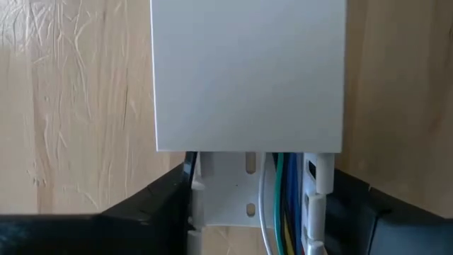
How much must you move, and which ways, to put your fingers on the smooth white cover at (248,71)?
Answer: Left by 0.5 centimeters, up by 4.9 centimeters, back by 3.4 centimeters
